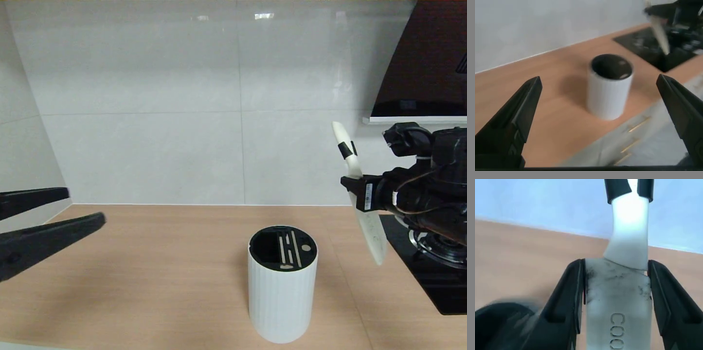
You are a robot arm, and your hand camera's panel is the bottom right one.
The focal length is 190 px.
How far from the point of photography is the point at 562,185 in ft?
2.040

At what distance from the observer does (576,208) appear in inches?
26.24

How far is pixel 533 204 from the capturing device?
72.2cm

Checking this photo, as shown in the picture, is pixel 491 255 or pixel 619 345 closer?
pixel 619 345

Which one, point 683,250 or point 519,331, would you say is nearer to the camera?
point 519,331

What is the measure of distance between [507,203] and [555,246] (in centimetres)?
25.5

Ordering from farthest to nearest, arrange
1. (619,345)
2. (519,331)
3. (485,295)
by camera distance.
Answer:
(485,295) > (519,331) > (619,345)

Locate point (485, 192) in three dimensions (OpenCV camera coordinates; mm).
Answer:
(-396, -276, 763)

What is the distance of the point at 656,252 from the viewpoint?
645 millimetres

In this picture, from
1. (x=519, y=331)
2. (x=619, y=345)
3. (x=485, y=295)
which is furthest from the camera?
(x=485, y=295)

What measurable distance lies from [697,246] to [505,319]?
0.591 meters

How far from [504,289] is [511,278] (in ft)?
0.142

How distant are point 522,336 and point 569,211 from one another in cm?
50.5

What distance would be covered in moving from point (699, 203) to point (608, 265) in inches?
20.03

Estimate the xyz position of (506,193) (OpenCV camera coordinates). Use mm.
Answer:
(-301, -263, 729)

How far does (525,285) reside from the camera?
0.596 metres

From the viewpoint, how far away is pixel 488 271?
0.655 meters

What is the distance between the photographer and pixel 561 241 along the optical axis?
740 mm

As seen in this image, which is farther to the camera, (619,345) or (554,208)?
(554,208)

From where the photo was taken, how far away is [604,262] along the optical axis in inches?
5.15

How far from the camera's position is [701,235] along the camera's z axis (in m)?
0.573

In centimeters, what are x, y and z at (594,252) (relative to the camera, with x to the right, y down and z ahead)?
(2.2, -4.0, 67.7)

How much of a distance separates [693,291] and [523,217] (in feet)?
2.222
